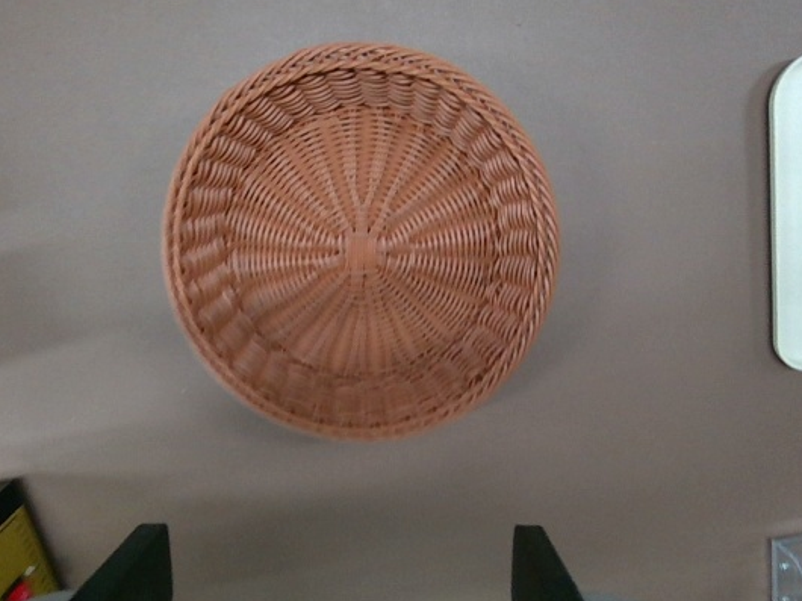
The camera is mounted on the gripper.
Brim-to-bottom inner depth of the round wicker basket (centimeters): 4.8 cm
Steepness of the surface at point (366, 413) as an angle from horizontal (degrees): 61°
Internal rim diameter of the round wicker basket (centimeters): 27.4 cm
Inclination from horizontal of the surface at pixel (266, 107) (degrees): 59°
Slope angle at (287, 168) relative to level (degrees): 4°
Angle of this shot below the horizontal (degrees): 78°
